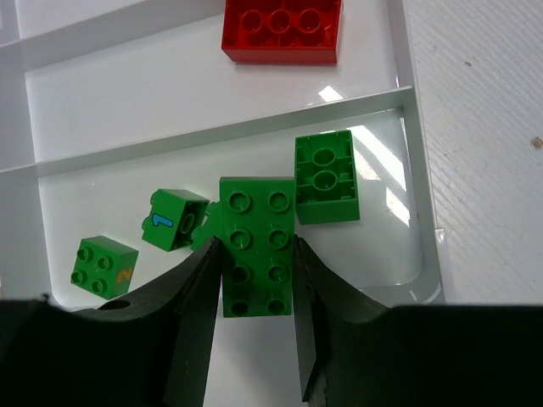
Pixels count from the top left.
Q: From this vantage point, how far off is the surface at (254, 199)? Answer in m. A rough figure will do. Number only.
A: 0.14
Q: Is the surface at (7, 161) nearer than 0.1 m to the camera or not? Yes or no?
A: No
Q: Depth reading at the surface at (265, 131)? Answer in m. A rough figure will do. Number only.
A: 0.20
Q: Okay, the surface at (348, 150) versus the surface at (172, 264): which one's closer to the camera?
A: surface at (348, 150)
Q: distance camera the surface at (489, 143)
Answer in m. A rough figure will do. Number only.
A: 0.18
